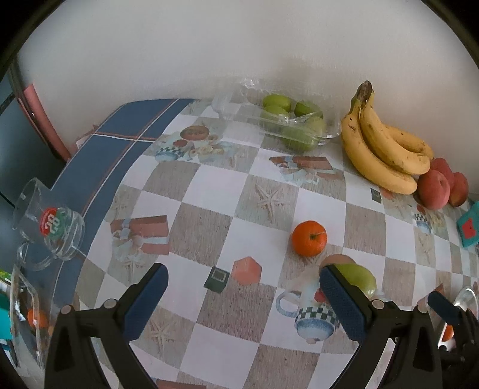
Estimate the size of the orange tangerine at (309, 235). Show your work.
Actual size ≈ 3.7 cm
Endpoints: (309, 220), (309, 257)
Apparent size = 257 - 220 = 37 px
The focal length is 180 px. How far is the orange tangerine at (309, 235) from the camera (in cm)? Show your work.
Distance from the camera = focal length · actual size / apparent size = 180 · 3.7 / 37 = 18.0 cm
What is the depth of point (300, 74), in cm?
25.9
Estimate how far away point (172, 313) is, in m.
0.16
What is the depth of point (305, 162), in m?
0.25
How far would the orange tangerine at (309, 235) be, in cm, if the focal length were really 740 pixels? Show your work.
Distance from the camera = focal length · actual size / apparent size = 740 · 3.7 / 37 = 74.0 cm
